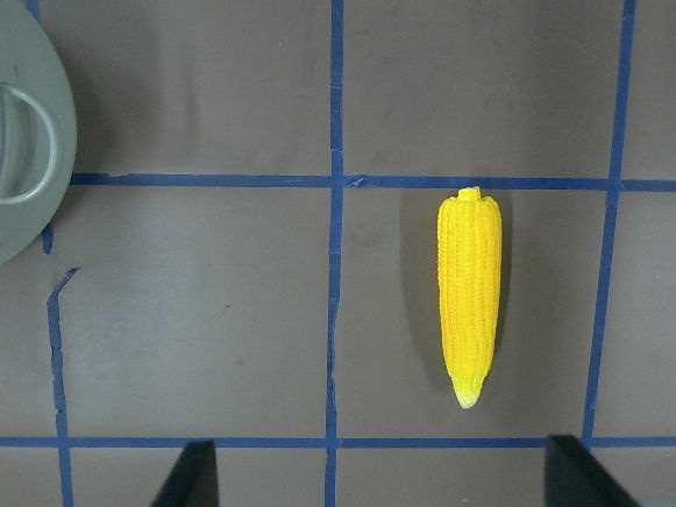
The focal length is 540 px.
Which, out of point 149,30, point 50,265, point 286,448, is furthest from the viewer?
point 286,448

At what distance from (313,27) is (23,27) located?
21.0 centimetres

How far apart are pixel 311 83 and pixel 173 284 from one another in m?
0.207

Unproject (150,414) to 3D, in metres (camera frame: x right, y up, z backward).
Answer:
(-0.170, -0.146, -0.489)

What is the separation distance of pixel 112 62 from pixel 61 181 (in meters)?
0.113

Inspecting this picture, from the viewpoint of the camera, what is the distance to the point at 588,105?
44.9 centimetres

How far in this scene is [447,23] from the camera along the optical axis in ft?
1.430

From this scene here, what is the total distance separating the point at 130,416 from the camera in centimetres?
48.9

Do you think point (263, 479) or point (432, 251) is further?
point (263, 479)

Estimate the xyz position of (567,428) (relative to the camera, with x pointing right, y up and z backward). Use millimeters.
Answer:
(212, -162, -500)

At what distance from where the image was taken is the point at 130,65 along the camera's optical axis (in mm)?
437

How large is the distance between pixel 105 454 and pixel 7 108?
32.2cm

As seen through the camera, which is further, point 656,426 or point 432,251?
point 656,426

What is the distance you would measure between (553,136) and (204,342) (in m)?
0.348

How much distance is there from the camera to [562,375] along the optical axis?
0.490 meters

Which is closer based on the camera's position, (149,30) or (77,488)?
(149,30)

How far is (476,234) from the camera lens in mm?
422

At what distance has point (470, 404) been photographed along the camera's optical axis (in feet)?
1.526

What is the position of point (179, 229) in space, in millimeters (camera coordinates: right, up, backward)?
(-135, 20, -460)

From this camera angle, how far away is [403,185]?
45.8 centimetres

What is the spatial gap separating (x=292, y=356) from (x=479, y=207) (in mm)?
207

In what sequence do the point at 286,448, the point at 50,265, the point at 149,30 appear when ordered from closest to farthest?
1. the point at 149,30
2. the point at 50,265
3. the point at 286,448

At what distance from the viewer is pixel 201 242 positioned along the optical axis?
0.463m
